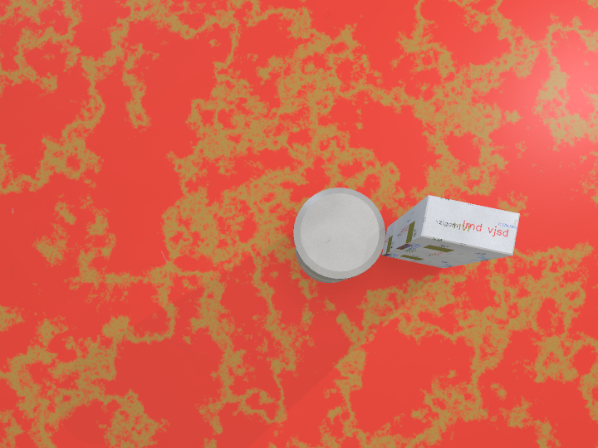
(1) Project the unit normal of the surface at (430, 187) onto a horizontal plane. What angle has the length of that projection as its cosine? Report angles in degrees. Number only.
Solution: 90
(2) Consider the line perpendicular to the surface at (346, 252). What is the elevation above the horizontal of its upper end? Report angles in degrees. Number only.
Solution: 90
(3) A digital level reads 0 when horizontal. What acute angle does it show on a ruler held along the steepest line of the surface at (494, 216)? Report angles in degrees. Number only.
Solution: 0
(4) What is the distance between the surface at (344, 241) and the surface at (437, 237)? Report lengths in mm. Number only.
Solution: 53
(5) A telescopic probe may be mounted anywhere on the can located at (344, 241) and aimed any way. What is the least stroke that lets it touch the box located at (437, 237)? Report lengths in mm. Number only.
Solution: 15
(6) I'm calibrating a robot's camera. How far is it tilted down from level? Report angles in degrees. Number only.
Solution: 83
